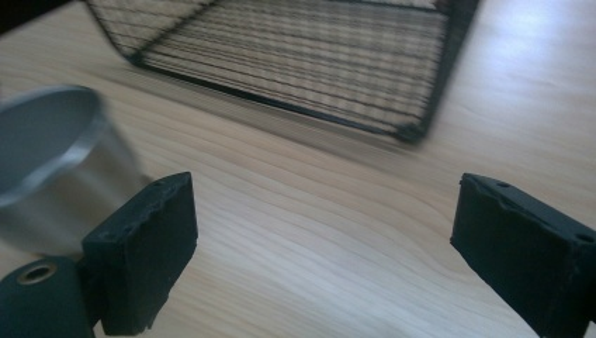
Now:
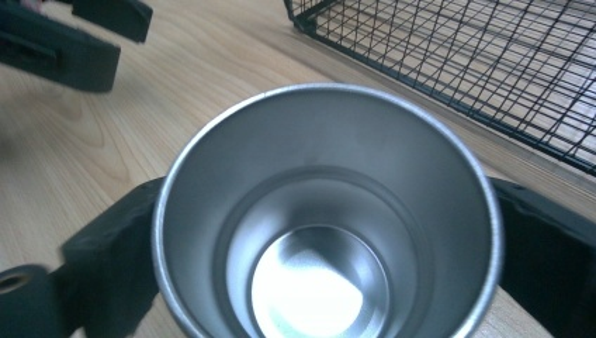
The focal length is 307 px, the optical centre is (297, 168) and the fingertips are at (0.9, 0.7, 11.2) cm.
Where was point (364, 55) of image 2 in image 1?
[197, 77]
